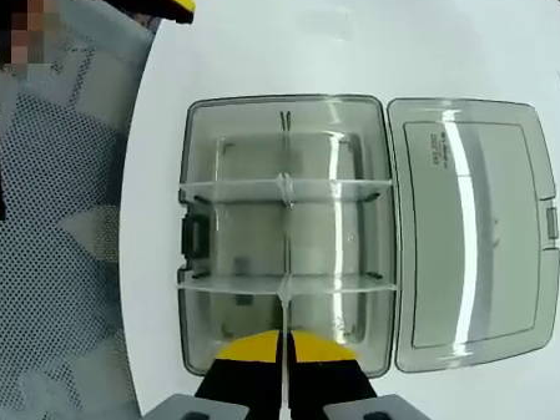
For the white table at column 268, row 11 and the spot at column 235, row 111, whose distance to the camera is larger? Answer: the white table at column 268, row 11
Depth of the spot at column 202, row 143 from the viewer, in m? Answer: 0.17 m
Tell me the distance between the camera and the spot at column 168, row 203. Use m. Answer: 0.19 m
